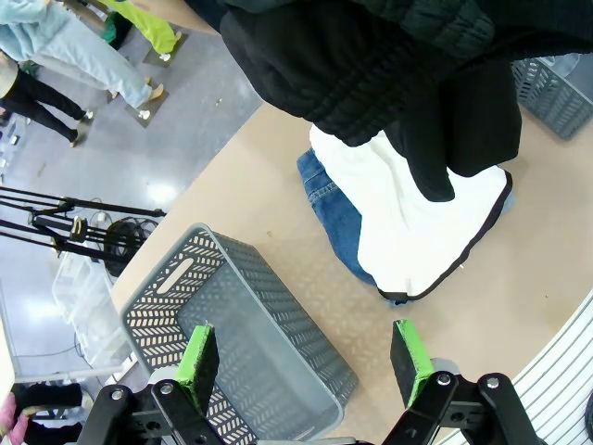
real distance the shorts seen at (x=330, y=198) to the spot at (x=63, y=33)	1.68 m
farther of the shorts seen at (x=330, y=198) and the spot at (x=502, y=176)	The shorts seen at (x=330, y=198)
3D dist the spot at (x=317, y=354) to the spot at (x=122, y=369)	1.82 m
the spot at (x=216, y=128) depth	1.75 m
